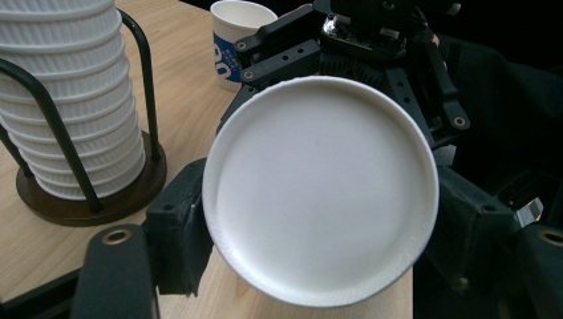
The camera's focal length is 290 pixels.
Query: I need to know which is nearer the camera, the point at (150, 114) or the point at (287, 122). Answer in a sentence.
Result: The point at (287, 122) is closer to the camera.
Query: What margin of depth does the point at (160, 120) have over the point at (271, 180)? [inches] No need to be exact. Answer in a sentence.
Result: The point at (160, 120) is farther by 9 in.
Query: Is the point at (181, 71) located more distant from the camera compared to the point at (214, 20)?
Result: yep
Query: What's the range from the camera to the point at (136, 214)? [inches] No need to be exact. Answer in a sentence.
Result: The depth is 9 in.
